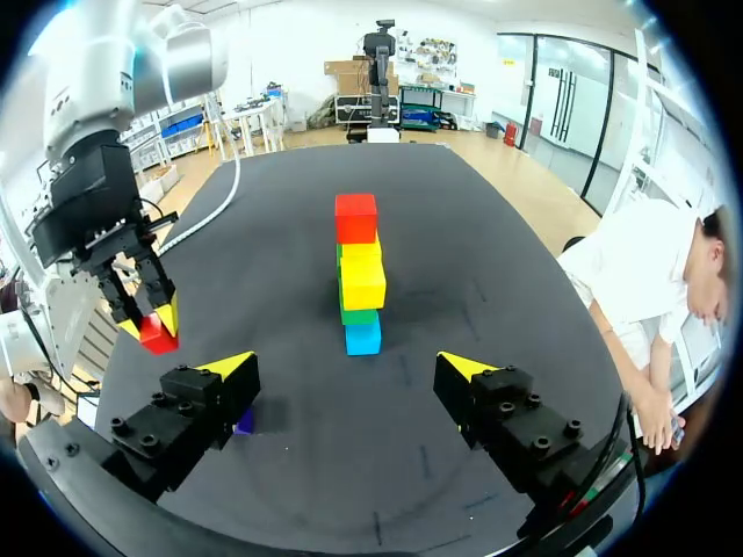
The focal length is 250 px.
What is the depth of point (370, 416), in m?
0.179
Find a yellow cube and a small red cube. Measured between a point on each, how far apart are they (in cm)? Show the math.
Yellow cube: pixel (362, 273), depth: about 17.5 cm
Small red cube: pixel (156, 337), depth: about 16.0 cm
Offset across the image: about 19.3 cm
Depth offset = 17.5 - 16.0 = 1.5 cm
Distance = sqrt(offset across the image^2 + depth offset^2) = sqrt(19.3^2 + 1.5^2) = 19.4 cm
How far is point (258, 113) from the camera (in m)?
1.653
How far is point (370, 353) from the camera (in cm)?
21.8
